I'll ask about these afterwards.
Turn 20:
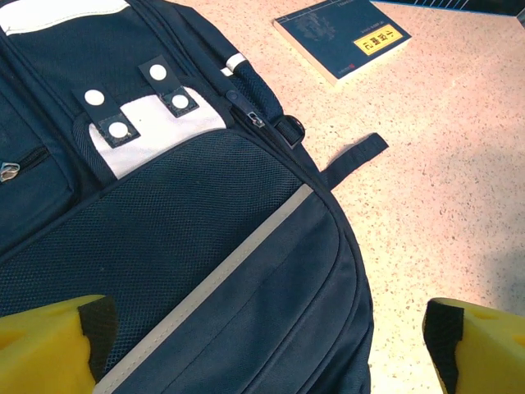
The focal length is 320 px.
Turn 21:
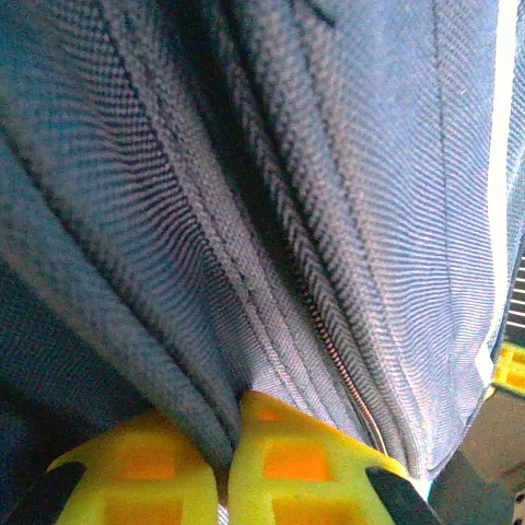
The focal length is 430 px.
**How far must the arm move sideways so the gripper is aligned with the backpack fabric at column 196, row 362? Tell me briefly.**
4 mm left to line up with the backpack fabric at column 196, row 362.

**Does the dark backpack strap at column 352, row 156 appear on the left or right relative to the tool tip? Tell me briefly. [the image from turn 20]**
Right, I think.

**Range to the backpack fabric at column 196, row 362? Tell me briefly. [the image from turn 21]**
Roughly 69 mm from the viewpoint.

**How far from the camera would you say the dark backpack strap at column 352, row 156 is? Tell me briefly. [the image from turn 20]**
Looks like 370 mm.

